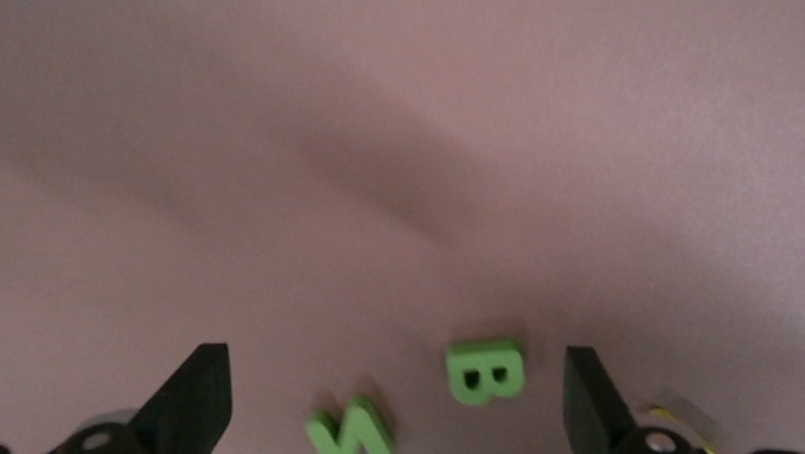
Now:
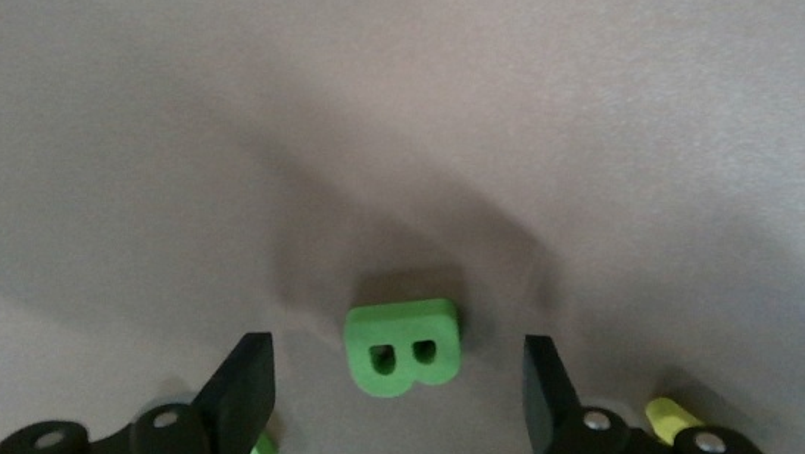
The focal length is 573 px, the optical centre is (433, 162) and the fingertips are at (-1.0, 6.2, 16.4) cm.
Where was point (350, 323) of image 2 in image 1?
[449, 355]
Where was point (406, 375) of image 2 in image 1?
[488, 390]
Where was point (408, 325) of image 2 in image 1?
[488, 357]
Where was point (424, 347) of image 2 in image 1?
[500, 372]
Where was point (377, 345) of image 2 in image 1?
[468, 370]
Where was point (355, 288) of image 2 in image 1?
[452, 331]
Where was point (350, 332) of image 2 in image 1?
[450, 361]
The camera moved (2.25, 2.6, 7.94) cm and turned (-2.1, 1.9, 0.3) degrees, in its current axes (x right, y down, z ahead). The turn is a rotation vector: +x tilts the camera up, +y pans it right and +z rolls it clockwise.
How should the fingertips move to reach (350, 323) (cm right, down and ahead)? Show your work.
In image 1: (449, 355)
Lens distortion: small
Without the rotation = (449, 355) rotated by (2.1, -1.9, -0.3) degrees = (431, 332)
Disparity in x = 431 - 350 = 81 px
Pixels from centre = 431 - 433 = -2 px
Depth = (focal length × move right - pixels from centre × move ahead) / disparity = (573 × 2.25 - (-2) × 7.94) / 81 = (1289.25 - (-15.88)) / 81 = 1305.13 / 81 = 16.1 cm
Right of the camera = (x - centre x) × depth / focal length = (350 - 433) × 16.1 / 573 = -2.3 cm
Down from the camera = (y - centre y) × depth / focal length = (323 - 162) × 16.1 / 573 = 4.5 cm
From the fingertips = (right, down, depth) - fingertips = (-2.3, 4.5, 16.1) - (-1.0, 6.2, 16.4) = (-1.3, -1.7, -0.3) cm
If I closed now, would that point be between the fingertips? maybe
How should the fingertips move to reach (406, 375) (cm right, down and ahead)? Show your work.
In image 1: (488, 390)
Lens distortion: small
Without the rotation = (488, 390) rotated by (2.1, -1.9, -0.3) degrees = (469, 365)
Disparity in x = 469 - 406 = 63 px
Pixels from centre = 469 - 433 = 36 px
Depth = (focal length × move right - pixels from centre × move ahead) / disparity = (573 × 2.25 - 36 × 7.94) / 63 = (1289.25 - 285.84) / 63 = 1003.41 / 63 = 15.9 cm
Right of the camera = (x - centre x) × depth / focal length = (406 - 433) × 15.9 / 573 = -0.7 cm
Down from the camera = (y - centre y) × depth / focal length = (375 - 162) × 15.9 / 573 = 5.9 cm
From the fingertips = (right, down, depth) - fingertips = (-0.7, 5.9, 15.9) - (-1.0, 6.2, 16.4) = (0.3, -0.3, -0.5) cm
If I closed now, would that point be between the fingertips? yes
